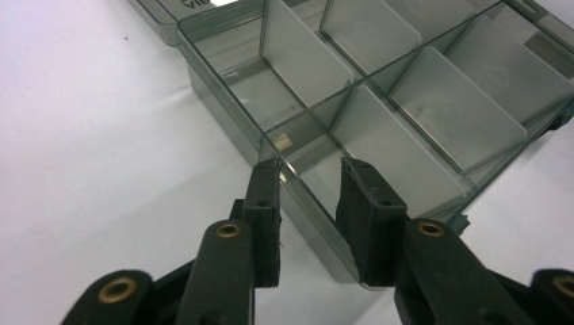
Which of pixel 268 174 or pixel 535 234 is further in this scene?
pixel 535 234

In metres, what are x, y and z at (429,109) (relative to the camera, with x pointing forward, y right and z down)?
(0.156, 0.076, -0.029)

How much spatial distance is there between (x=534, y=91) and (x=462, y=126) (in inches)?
1.88

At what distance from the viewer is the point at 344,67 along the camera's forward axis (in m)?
0.13

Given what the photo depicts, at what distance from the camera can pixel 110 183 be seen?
0.13 meters

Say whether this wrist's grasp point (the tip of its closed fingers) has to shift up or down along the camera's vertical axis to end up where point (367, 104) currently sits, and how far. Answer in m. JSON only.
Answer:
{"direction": "up", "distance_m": 0.032}

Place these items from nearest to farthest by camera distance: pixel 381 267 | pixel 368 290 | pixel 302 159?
pixel 381 267 < pixel 368 290 < pixel 302 159

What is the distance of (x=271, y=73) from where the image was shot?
0.17 metres

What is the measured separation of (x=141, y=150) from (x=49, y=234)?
0.162 feet

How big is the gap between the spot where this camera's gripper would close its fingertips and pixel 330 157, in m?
0.04

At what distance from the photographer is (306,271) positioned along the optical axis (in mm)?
129

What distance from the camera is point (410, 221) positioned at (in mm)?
69

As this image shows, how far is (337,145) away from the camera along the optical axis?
15.7 centimetres

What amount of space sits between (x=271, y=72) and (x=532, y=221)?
0.17m

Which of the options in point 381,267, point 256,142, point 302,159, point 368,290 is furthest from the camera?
point 302,159

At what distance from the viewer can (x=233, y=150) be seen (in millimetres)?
149

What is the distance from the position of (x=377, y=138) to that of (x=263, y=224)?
0.268ft

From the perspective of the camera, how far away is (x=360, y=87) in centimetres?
12.3

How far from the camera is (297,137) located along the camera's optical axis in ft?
0.40

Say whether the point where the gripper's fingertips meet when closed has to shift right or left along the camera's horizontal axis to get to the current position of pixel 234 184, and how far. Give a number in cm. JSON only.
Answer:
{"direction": "left", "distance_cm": 3.5}

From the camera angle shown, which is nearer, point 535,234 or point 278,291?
point 278,291

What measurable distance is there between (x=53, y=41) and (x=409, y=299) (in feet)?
0.68

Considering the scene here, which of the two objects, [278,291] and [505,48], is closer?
[278,291]

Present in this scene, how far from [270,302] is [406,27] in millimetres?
144

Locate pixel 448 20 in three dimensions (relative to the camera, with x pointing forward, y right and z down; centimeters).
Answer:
(17.1, 9.5, -8.3)

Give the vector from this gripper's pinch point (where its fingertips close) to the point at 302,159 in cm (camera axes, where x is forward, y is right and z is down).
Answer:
(3.7, -0.2, -0.9)

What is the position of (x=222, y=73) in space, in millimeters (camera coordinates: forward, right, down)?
(166, -37, -50)
